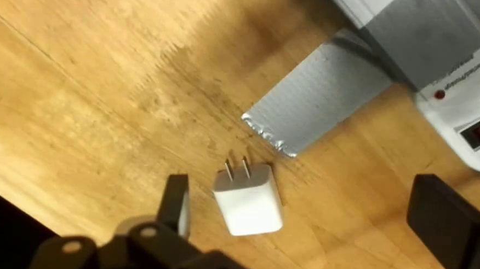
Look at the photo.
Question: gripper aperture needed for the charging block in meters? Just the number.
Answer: 0.044

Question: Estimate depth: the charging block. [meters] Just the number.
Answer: 0.281

